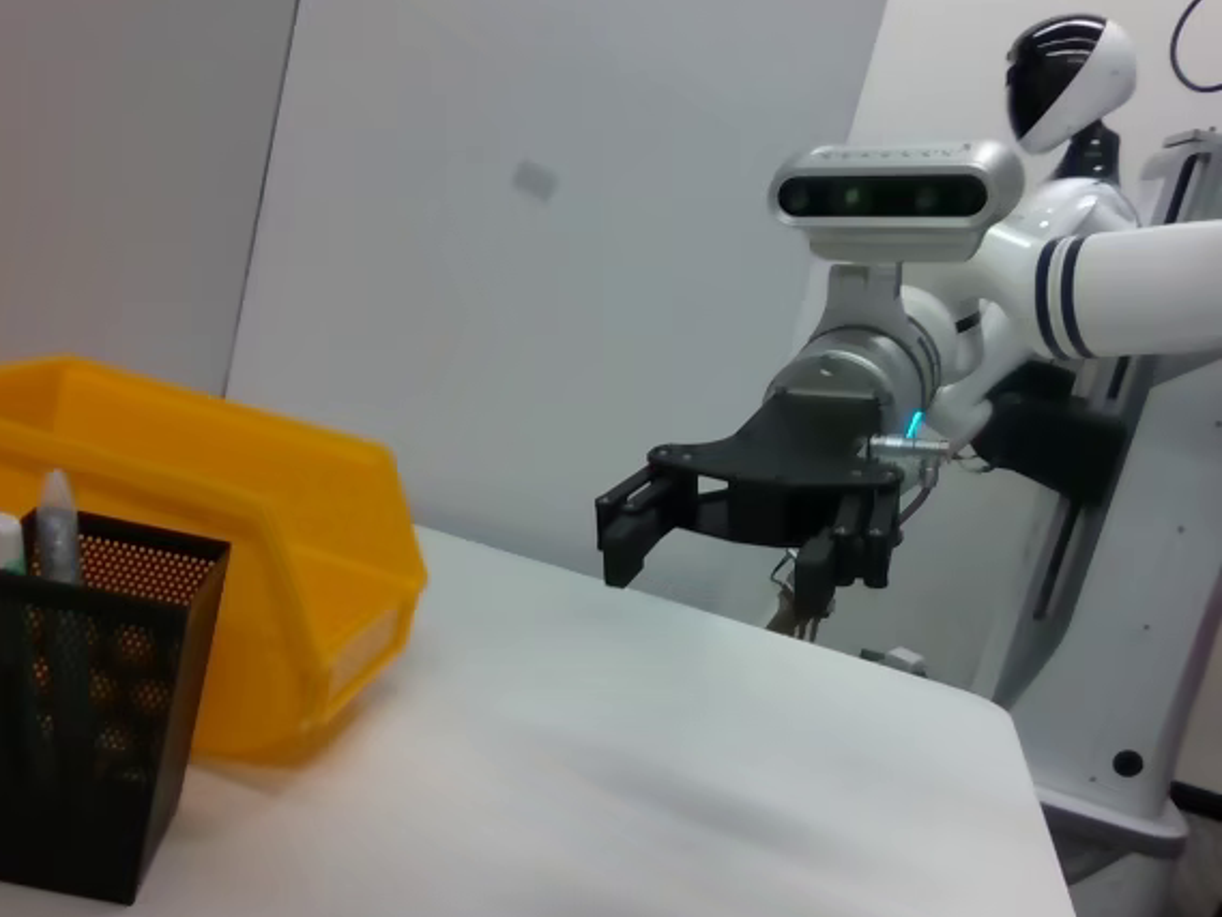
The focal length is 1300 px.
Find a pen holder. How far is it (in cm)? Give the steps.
Location: (52, 707)
Endpoints: (35, 887), (105, 517)
Size in pixels = √((105 - 35)² + (887 - 517)²) = 377 px
Physical size ≈ 13.1 cm
Distance = focal length × physical size / size in pixels = 1300 × 13.1 / 377 = 45.2 cm
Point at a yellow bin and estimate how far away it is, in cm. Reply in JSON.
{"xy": [252, 628], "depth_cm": 52.8}
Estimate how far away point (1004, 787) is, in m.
0.731
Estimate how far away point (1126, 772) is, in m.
2.120
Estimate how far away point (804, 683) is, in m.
0.813
